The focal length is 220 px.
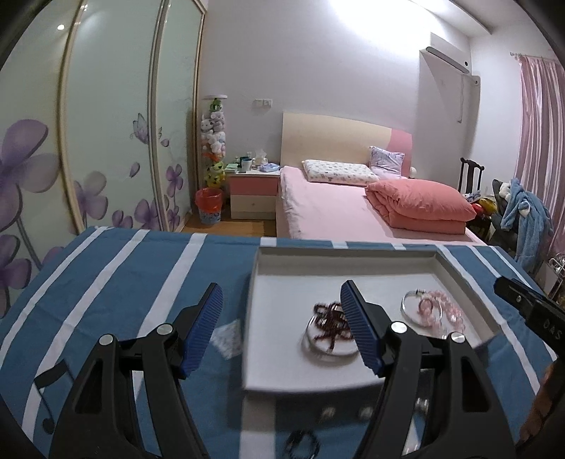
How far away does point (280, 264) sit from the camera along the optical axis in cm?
30.9

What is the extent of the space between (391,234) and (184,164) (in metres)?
1.741

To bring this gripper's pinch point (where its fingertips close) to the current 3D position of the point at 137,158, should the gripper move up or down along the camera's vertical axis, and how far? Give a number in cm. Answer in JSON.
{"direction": "up", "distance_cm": 45.9}

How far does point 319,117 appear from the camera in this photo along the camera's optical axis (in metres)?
1.894

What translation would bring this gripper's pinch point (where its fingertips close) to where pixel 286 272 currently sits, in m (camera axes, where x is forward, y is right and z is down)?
(0.174, 0.007, 0.027)

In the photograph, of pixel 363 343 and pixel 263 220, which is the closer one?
pixel 363 343

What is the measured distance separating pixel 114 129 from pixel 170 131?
25.76 inches

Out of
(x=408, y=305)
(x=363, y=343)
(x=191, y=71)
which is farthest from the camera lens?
(x=191, y=71)

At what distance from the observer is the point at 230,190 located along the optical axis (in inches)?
80.03

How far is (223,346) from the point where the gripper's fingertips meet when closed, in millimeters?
122

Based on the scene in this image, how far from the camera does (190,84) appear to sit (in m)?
1.563

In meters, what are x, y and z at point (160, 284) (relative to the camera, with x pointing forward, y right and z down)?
(0.261, -0.168, 0.077)

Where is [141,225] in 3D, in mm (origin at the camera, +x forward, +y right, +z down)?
(1178, -887, -27)

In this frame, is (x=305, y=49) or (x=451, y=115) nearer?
(x=305, y=49)

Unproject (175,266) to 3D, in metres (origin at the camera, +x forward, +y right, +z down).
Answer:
(0.298, -0.160, 0.057)

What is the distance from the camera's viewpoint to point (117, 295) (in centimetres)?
22.5

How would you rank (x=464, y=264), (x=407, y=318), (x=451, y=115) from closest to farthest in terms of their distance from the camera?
(x=407, y=318)
(x=464, y=264)
(x=451, y=115)

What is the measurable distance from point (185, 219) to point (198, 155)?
2.140 feet

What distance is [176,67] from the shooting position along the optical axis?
120.6 cm

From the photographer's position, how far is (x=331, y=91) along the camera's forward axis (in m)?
1.818

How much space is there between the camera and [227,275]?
295 millimetres

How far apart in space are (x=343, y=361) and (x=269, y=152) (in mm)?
2109

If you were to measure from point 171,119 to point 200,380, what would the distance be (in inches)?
68.27

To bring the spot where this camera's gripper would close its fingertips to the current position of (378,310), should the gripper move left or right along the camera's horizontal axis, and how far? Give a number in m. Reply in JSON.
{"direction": "right", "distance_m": 0.042}

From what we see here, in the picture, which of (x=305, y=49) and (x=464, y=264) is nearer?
(x=464, y=264)

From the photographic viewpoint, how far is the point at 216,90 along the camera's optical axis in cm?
175.2

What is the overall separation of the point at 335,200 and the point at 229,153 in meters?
1.226
